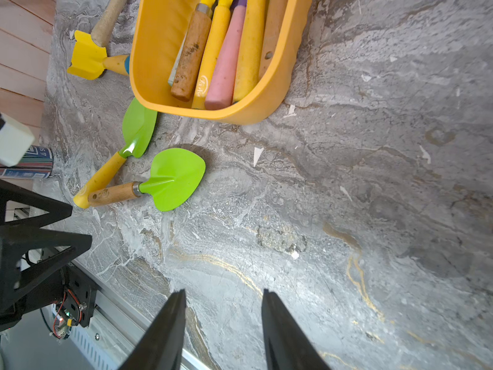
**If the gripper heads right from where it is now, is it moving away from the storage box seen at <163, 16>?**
Yes.

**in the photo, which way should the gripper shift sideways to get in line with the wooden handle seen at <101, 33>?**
Left.

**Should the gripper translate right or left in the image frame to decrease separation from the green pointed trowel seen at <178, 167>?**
Left.

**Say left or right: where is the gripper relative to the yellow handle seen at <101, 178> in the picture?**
Right.

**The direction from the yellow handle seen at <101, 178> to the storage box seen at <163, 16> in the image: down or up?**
Up.

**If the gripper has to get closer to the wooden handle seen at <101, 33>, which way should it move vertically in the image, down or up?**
Up.

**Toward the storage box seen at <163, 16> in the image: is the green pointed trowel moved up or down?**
Up.

